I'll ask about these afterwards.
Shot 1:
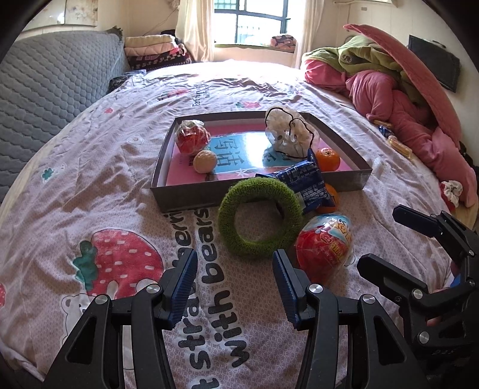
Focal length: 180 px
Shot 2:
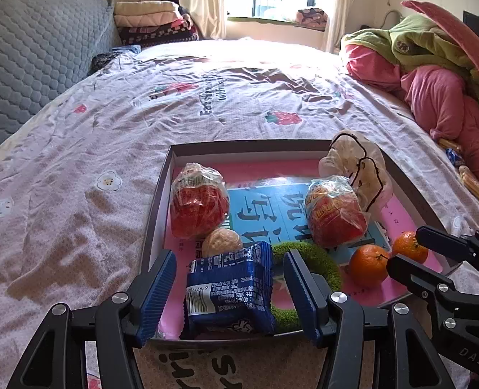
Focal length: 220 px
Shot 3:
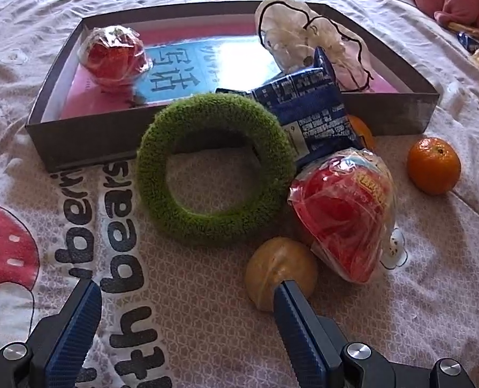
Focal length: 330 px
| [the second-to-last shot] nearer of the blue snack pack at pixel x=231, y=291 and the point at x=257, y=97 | the blue snack pack at pixel x=231, y=291 |
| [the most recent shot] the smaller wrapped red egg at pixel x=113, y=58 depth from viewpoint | 8.3 inches |
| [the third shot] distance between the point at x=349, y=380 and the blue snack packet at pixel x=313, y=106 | 5.3 inches |
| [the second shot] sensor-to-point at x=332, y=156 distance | 9.3 inches |
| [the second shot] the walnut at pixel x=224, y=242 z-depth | 6.6 inches |
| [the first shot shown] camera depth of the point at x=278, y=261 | 4.2 inches |
